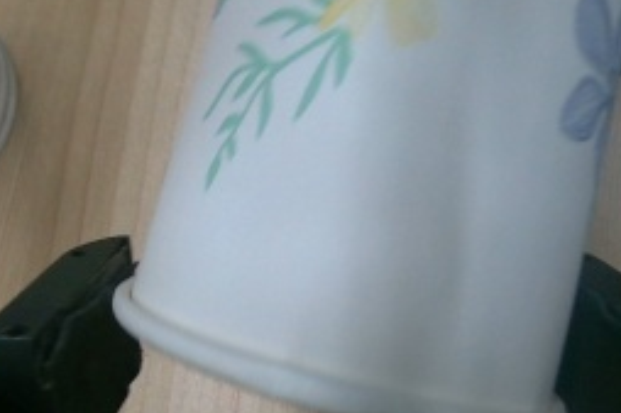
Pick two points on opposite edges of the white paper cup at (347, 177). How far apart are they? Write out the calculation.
Real size: about 5.7 cm
Endpoints: (176, 148), (588, 219)
Apparent size = sqrt((588 - 176)^2 + (219 - 148)^2) = 418 px
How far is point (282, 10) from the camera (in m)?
0.066
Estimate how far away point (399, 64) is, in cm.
6.2
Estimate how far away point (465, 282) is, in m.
0.066
